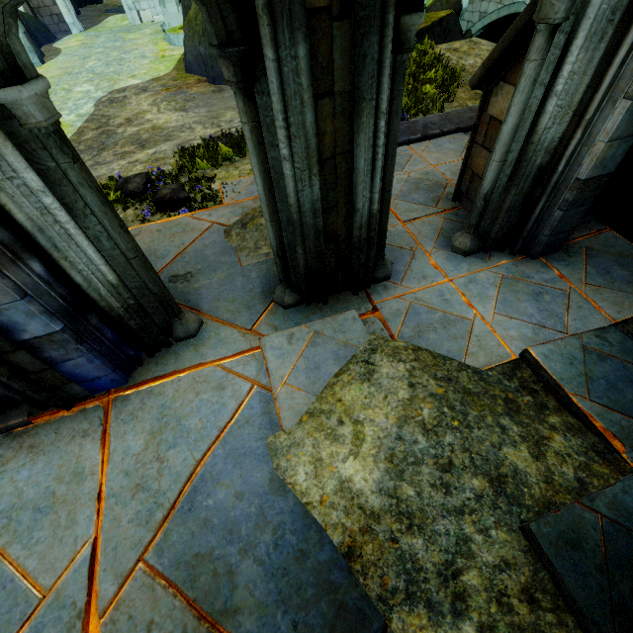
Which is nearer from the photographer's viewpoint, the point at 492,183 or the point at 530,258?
the point at 492,183

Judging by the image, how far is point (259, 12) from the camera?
1604mm

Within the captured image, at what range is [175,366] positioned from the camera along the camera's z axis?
310cm

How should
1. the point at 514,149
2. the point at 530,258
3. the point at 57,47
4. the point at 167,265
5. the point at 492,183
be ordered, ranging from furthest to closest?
1. the point at 57,47
2. the point at 167,265
3. the point at 530,258
4. the point at 492,183
5. the point at 514,149

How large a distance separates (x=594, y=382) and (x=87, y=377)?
4.27 metres

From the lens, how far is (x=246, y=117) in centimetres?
204

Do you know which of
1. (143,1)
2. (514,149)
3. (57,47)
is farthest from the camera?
(143,1)

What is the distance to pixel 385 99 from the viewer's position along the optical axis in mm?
2100

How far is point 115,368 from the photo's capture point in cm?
288

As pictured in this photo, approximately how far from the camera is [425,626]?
5.95ft

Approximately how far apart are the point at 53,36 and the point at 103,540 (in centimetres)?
2396

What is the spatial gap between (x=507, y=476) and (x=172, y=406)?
8.75 ft

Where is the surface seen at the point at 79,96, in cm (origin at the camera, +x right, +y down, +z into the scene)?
(-750, -696, 1002)

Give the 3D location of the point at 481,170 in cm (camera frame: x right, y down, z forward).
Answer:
(198, -175, 380)

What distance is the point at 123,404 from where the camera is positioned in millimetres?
2896

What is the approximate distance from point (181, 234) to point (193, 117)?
570cm

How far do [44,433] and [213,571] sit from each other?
1952mm

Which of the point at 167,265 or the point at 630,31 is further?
the point at 167,265

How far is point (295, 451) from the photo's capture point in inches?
97.3

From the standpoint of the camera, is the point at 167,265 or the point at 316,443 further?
the point at 167,265

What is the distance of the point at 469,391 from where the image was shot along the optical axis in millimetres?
2590

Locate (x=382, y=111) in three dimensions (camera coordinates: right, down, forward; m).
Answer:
(0.45, -1.39, 2.15)

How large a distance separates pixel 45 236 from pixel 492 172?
12.1ft
